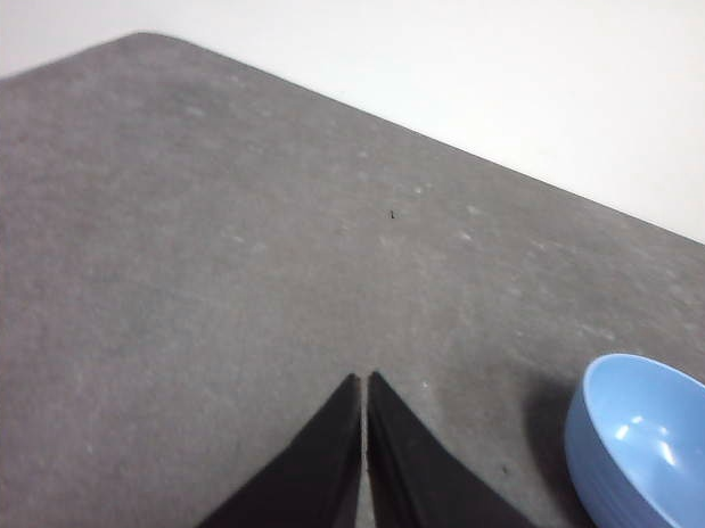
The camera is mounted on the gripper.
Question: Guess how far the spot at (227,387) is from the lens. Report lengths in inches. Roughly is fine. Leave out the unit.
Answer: 10

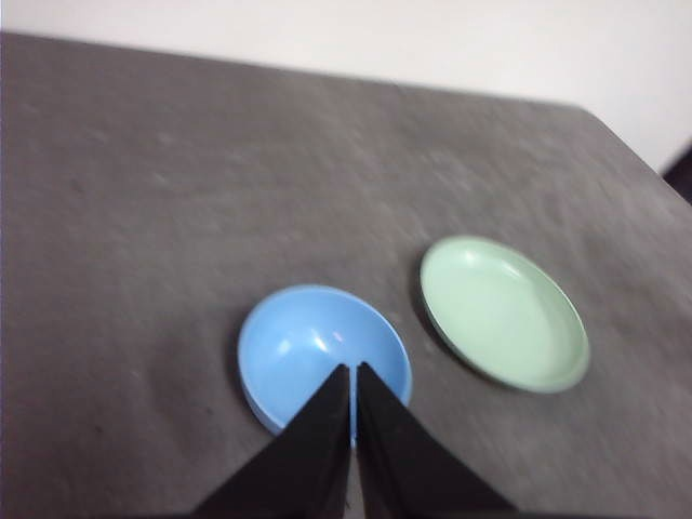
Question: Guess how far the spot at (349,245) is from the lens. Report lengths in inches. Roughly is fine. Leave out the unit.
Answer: 22

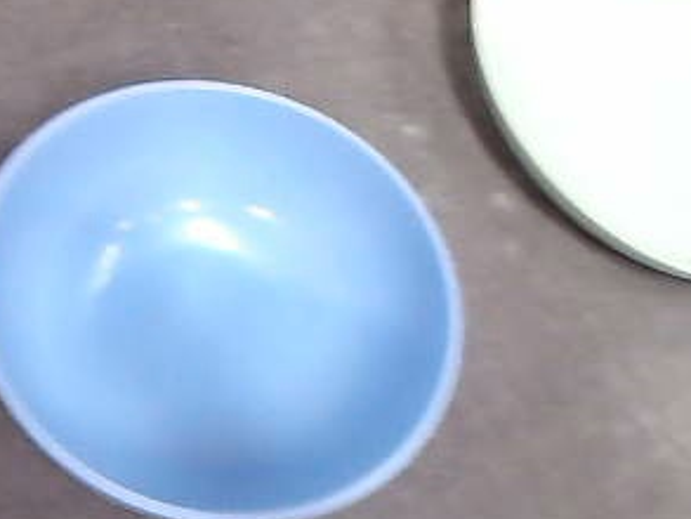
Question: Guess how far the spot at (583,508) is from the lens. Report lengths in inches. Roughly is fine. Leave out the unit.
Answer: 15

